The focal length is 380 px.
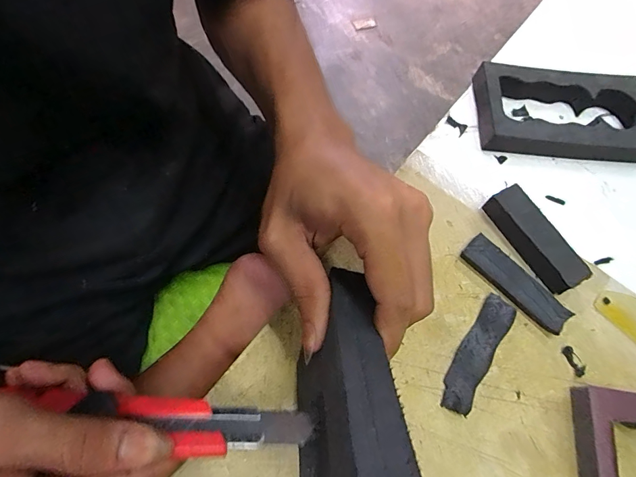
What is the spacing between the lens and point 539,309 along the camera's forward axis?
0.26 meters

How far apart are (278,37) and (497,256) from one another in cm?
22.4

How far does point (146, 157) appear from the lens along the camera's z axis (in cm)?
35.0

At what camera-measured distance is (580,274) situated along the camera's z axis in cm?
26.1

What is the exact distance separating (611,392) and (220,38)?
0.38 meters

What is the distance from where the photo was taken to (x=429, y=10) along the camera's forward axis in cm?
145.5

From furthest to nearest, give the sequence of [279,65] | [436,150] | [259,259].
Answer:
1. [259,259]
2. [436,150]
3. [279,65]

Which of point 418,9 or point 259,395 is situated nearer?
point 259,395

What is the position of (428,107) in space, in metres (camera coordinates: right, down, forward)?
(0.364, -0.429, 1.246)

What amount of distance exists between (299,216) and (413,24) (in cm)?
148.6

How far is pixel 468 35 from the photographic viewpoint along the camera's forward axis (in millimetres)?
1390

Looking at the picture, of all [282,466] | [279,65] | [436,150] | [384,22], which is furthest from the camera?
[384,22]

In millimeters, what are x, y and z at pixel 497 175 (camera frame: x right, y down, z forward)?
(149, -53, 316)

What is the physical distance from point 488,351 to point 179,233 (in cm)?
29.1

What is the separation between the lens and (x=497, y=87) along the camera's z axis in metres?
0.33

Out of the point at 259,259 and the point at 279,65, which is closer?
the point at 279,65

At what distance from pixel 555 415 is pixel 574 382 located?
0.03 meters

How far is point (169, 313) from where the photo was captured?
46.3 centimetres

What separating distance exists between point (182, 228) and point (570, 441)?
0.35m

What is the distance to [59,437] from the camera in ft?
0.49

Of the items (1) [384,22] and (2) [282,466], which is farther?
(1) [384,22]

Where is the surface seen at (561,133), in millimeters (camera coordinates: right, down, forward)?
(201, -87, 314)

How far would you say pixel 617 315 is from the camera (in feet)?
0.89
